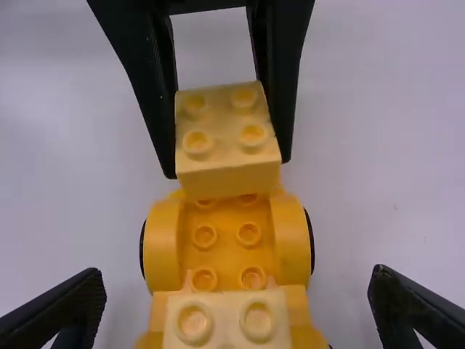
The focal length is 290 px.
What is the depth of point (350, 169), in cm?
14.8
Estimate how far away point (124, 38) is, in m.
0.075
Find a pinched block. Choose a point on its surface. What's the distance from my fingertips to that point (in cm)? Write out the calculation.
Where the fingertips would meet: at (235, 282), depth ≈ 9.5 cm
Pinched block: at (226, 123), depth ≈ 9.3 cm
Forward = object depth - fingertip depth = 9.3 - 9.5 = -0.2 cm
Right of the fingertips ≈ -0.3 cm
Down from the fingertips ≈ -5.2 cm
Distance = sqrt(forward^2 + right^2 + down^2) = sqrt((-0.2)^2 + (-0.3)^2 + (-5.2)^2) = 5.2 cm
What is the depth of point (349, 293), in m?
0.111
